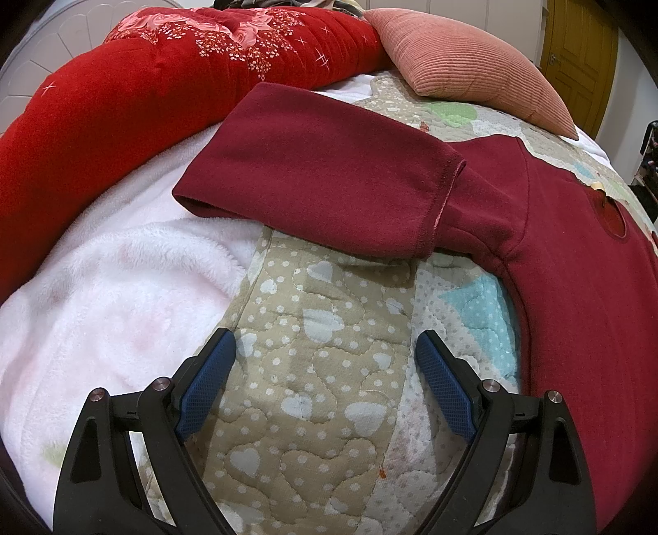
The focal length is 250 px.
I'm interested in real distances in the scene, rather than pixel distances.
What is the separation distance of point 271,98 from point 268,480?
0.220 meters

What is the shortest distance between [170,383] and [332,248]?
0.328ft

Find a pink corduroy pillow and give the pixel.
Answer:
[473,53]

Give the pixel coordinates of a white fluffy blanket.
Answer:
(103, 296)

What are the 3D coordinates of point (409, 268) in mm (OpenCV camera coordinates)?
(45, 0, 130)

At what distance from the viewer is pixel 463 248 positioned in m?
0.123

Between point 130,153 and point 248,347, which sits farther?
point 130,153

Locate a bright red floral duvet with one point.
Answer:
[123, 82]

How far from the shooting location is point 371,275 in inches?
4.95

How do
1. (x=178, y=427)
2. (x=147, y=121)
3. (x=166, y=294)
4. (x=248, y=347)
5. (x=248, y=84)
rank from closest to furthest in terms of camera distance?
(x=178, y=427)
(x=248, y=347)
(x=166, y=294)
(x=147, y=121)
(x=248, y=84)

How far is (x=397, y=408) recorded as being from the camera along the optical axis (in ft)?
0.286

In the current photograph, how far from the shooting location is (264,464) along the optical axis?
0.073 m

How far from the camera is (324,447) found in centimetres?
7.8

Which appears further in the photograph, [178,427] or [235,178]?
[235,178]

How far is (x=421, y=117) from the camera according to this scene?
0.851 ft

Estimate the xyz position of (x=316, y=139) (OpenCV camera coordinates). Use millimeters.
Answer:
(-5, -78, 139)

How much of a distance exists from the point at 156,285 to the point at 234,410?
0.302 feet

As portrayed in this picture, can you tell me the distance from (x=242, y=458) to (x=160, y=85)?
275 millimetres

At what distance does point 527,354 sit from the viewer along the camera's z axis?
88 millimetres

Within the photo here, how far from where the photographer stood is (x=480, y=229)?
12.0 centimetres
